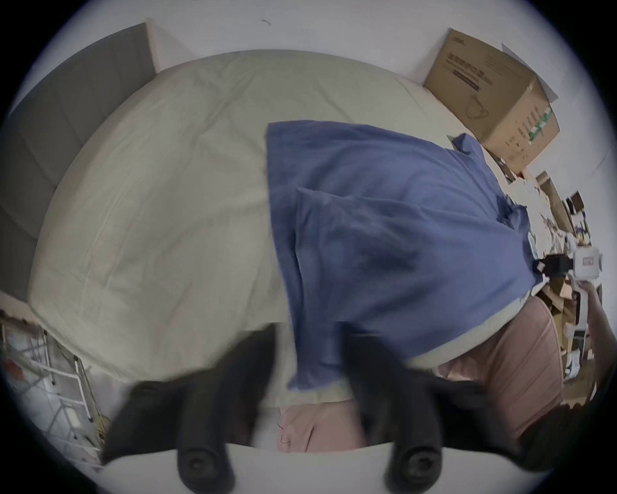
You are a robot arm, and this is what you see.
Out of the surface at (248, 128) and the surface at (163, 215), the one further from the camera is the surface at (248, 128).
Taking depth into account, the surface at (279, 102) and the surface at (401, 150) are 23 cm apart.
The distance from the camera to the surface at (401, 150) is 26 cm.
